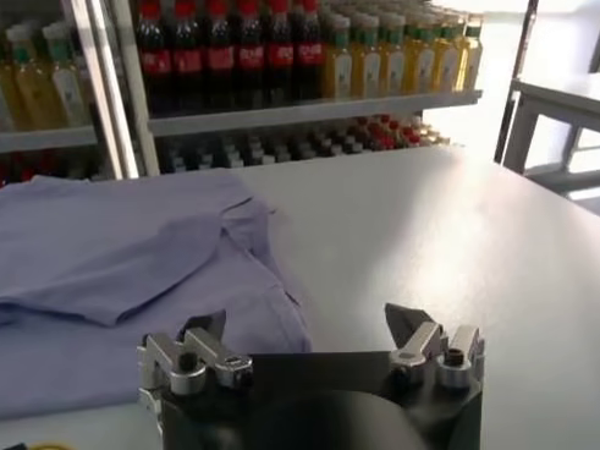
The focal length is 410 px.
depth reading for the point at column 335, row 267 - 31 centimeters
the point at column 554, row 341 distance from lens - 25 centimeters
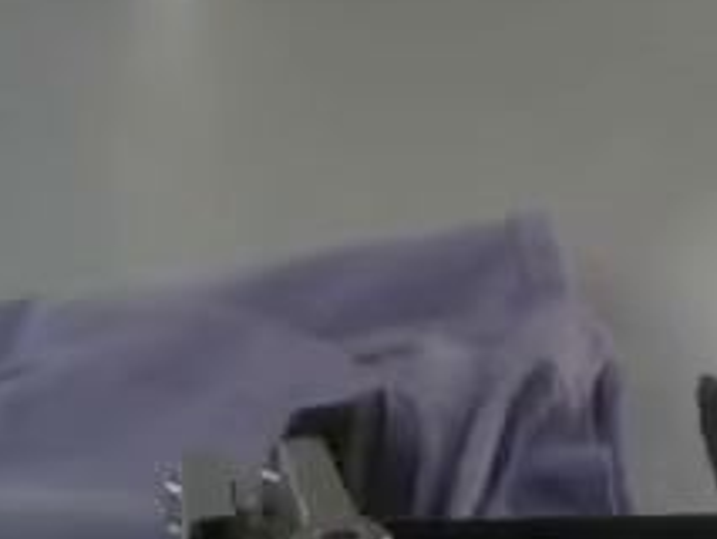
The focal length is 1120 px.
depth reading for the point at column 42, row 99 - 40 centimeters
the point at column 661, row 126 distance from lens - 40 centimeters
